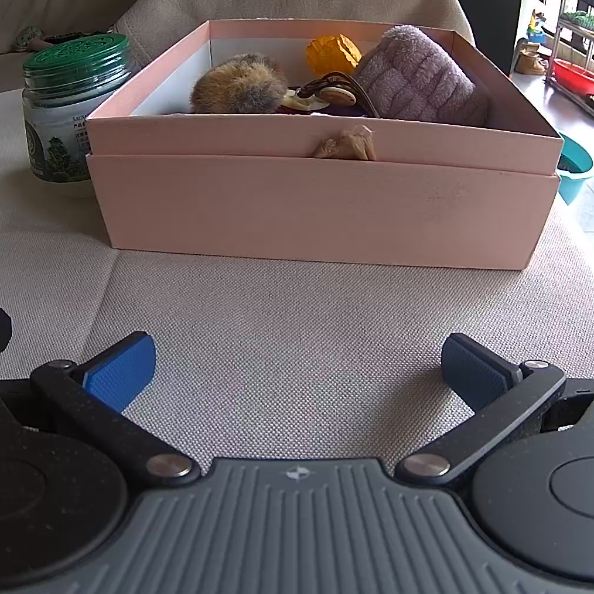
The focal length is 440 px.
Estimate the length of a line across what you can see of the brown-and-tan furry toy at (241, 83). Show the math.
True size ≈ 4.1 cm
Endpoints: (194, 83), (287, 83)
Size in pixels = 287 - 194 = 93 px
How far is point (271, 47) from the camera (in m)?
0.316
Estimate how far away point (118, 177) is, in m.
0.173
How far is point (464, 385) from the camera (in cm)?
11.4
